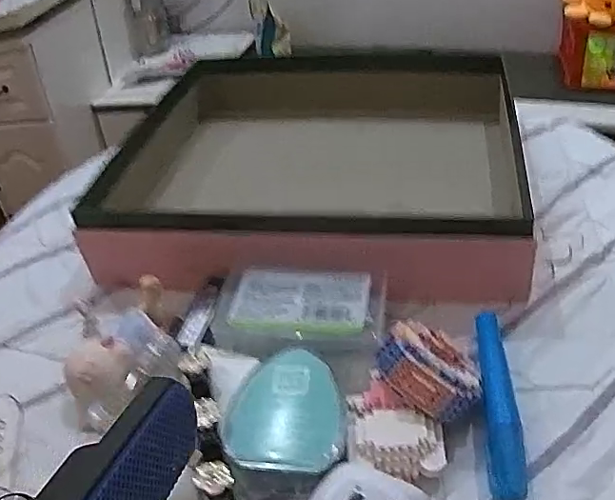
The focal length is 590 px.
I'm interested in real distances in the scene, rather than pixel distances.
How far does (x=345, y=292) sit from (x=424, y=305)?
52mm

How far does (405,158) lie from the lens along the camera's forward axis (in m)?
0.443

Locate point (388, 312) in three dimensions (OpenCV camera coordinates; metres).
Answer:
(0.045, 0.035, 0.327)

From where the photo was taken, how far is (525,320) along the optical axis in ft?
1.009

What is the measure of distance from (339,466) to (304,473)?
0.015 metres

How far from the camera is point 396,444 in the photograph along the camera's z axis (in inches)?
9.44

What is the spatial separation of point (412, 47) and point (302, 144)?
1069mm

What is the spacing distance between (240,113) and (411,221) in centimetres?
27.8

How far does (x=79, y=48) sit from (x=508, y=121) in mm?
1143

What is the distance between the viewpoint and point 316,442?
0.789 ft

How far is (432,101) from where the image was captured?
48.9cm

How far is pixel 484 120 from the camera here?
47.5 centimetres

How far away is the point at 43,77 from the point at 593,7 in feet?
3.890

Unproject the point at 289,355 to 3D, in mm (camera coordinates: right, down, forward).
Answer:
(-9, 51, 282)

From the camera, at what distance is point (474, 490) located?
0.777ft

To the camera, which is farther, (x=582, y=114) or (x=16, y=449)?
(x=582, y=114)

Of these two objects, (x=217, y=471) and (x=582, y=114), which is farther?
(x=582, y=114)

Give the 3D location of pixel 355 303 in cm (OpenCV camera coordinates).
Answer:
(2.4, 2.7, 29.8)

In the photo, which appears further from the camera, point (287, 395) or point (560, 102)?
point (560, 102)

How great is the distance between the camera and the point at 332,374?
0.896ft

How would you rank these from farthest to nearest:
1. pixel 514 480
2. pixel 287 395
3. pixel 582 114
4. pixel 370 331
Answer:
pixel 582 114 → pixel 370 331 → pixel 287 395 → pixel 514 480

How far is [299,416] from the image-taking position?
0.252 metres

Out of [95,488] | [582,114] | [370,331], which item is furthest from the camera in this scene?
[582,114]
